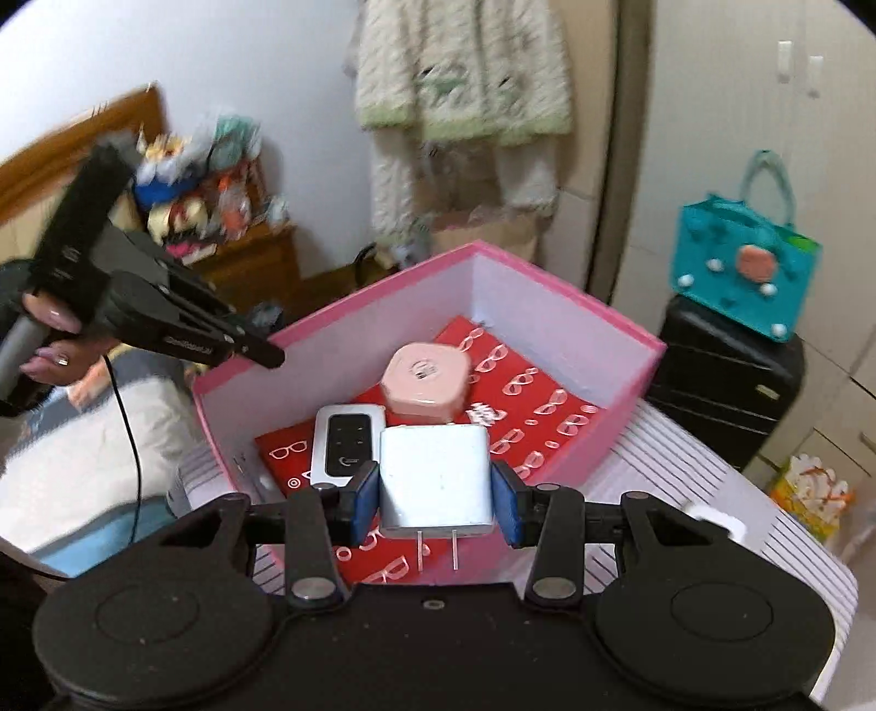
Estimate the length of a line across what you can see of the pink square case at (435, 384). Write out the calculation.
True size ≈ 7.6 cm
Edge pixels: (381, 378), (468, 388)
Size in the image = sqrt((468 - 381)^2 + (388 - 378)^2) = 88 px
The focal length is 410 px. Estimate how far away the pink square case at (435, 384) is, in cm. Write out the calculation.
Depth = focal length * true size / size in the image = 410 * 7.6 / 88 = 35.4 cm
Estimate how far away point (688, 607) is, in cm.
4.6
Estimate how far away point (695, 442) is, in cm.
33.6
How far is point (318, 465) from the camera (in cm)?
30.1
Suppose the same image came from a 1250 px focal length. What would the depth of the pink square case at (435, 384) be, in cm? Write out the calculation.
Depth = focal length * true size / size in the image = 1250 * 7.6 / 88 = 108.0 cm
